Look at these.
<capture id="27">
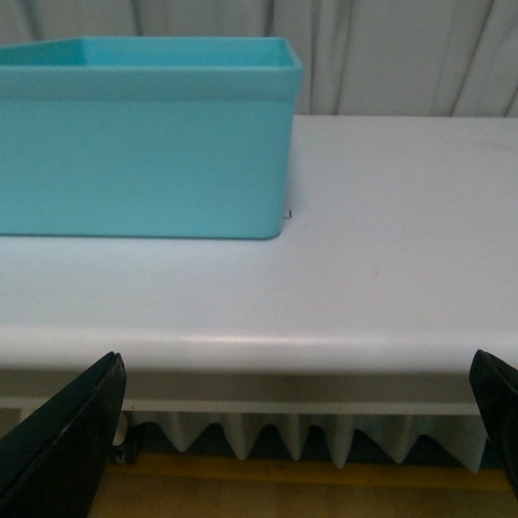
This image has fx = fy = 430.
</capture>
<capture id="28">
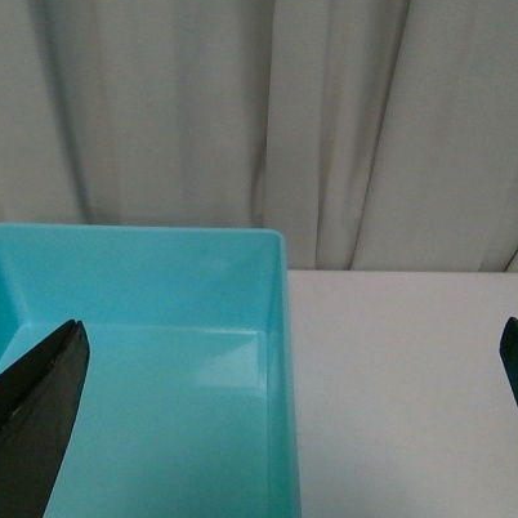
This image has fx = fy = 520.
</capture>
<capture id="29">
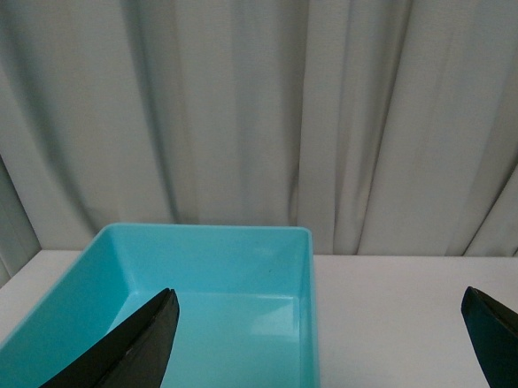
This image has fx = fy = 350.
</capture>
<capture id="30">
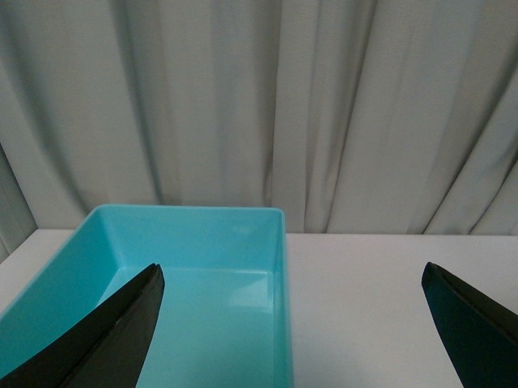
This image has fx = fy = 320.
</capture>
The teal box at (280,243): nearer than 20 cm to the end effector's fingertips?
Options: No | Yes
No

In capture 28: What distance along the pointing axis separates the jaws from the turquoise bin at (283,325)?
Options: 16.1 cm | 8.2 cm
16.1 cm

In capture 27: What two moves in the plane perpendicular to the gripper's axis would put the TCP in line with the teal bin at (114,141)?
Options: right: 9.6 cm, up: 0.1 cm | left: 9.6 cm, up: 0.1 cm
left: 9.6 cm, up: 0.1 cm

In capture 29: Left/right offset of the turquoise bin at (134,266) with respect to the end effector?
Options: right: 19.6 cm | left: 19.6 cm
left: 19.6 cm

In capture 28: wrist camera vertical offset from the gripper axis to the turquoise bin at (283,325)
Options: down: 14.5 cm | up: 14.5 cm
down: 14.5 cm

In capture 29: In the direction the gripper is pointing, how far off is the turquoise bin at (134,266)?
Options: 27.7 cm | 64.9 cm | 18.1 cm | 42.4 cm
27.7 cm

